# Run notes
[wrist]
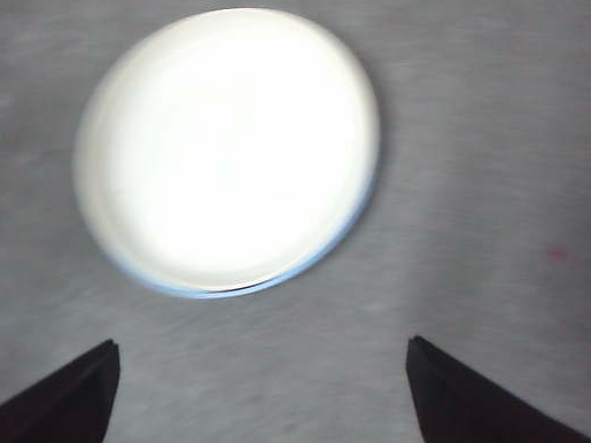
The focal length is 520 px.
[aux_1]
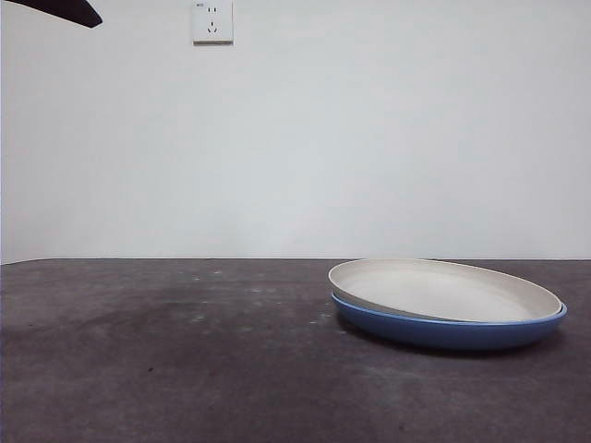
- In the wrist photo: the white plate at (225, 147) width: 23 cm
